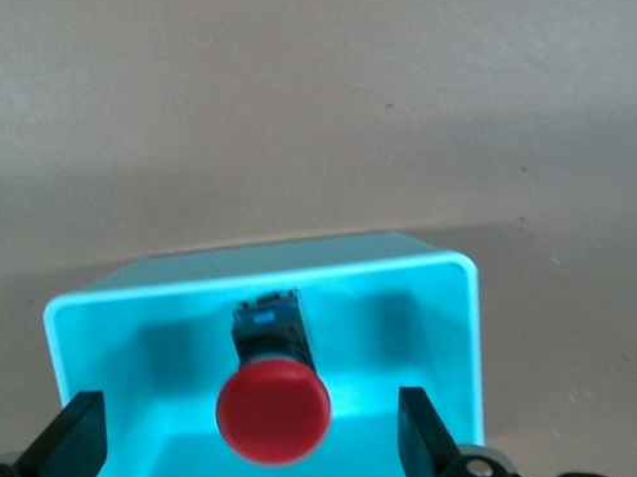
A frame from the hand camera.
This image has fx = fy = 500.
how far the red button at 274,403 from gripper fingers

0.8 centimeters.

